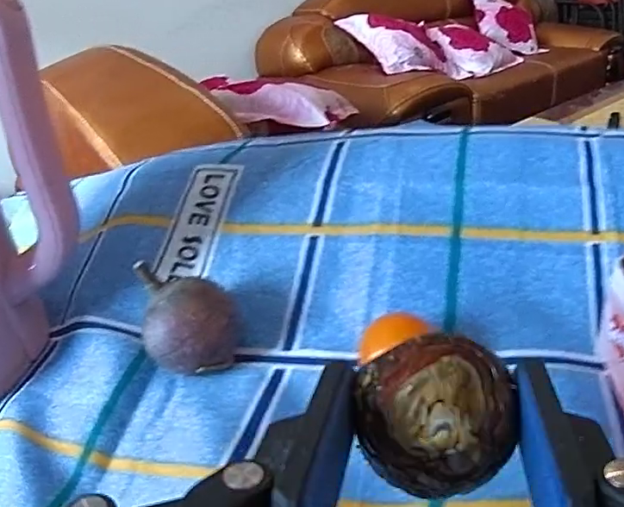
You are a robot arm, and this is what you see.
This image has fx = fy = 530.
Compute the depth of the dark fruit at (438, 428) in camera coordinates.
Its depth is about 3.9 inches.
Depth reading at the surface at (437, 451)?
3.9 inches or so.
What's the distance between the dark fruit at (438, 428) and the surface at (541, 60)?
It comes to 110.4 inches.
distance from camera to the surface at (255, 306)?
Around 11.0 inches.
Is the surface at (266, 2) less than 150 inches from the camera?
Yes.
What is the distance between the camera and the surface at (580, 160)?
11.0 inches.
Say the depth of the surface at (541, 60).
Its depth is about 95.8 inches.
